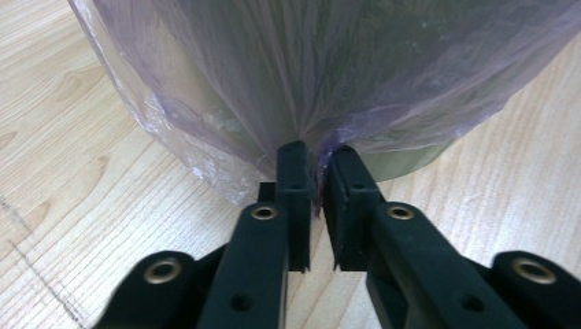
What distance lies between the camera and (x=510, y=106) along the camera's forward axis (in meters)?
0.172

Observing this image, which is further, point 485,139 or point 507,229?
point 485,139

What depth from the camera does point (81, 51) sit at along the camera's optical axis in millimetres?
208

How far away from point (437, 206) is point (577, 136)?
0.094m

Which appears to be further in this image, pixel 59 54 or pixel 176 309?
pixel 59 54

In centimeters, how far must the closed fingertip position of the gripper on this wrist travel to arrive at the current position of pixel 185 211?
6.9

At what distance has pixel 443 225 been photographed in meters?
0.135

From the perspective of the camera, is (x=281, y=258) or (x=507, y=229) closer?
(x=281, y=258)

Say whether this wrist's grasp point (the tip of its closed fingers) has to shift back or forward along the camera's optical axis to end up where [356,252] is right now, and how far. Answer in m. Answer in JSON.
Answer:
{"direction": "back", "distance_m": 0.031}

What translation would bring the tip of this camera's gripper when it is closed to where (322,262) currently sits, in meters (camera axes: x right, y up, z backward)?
(0.004, -0.035, -0.015)

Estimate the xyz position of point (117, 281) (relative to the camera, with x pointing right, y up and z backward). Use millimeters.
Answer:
(-75, -50, -127)

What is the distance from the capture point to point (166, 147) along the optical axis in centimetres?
16.1

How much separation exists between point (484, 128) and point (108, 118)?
216mm

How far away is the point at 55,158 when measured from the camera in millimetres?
161

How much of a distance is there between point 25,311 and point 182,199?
7.5 cm

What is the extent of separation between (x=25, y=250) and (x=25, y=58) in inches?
5.81

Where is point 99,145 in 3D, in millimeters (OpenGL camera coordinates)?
(-106, 10, -164)

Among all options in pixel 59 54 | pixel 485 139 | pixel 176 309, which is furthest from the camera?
pixel 59 54

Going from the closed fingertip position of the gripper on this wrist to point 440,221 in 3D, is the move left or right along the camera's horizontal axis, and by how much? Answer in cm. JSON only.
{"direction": "right", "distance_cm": 5.9}

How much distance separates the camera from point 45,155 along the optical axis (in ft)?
0.531

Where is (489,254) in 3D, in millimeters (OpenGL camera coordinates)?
(87, -39, -128)

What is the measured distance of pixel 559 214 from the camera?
0.448 feet

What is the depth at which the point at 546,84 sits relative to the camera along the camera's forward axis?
0.181 m

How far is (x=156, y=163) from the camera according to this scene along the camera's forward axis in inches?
6.20

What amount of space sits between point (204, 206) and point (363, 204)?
90 millimetres

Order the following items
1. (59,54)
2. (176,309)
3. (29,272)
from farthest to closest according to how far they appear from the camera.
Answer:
(59,54) → (29,272) → (176,309)
